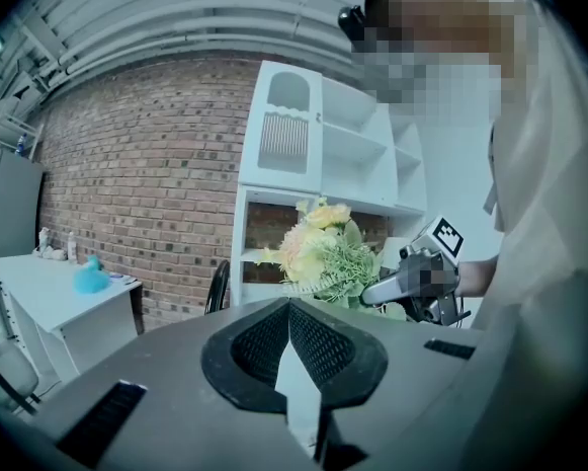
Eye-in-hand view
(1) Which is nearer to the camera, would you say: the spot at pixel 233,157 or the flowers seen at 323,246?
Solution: The flowers seen at 323,246, it seems.
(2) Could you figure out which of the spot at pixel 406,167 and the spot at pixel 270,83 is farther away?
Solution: the spot at pixel 406,167
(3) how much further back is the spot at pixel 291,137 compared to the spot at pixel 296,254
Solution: Around 31.6 cm deeper.
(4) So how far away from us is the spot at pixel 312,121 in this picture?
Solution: Approximately 52.8 cm.
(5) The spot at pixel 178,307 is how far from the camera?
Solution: About 70.1 cm.
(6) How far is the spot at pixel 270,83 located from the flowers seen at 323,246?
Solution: About 73.6 cm apart.
